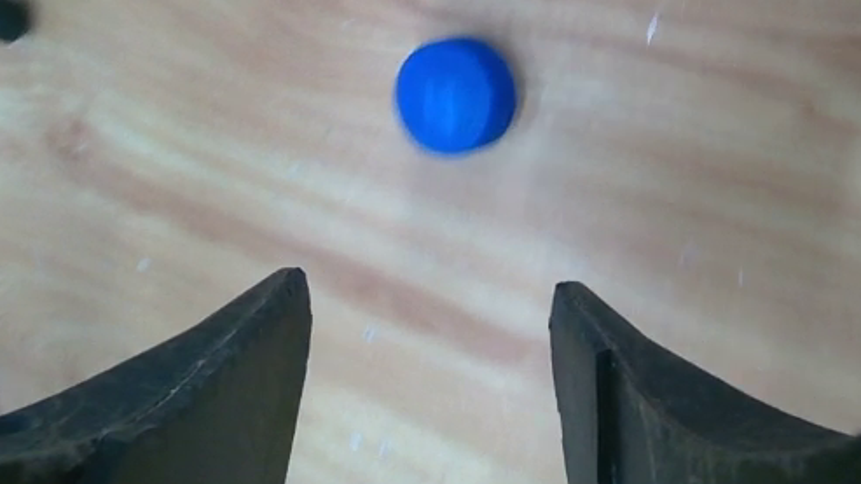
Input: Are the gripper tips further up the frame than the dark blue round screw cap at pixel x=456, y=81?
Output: no
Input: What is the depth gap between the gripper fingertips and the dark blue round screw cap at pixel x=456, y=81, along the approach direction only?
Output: 5.8 cm
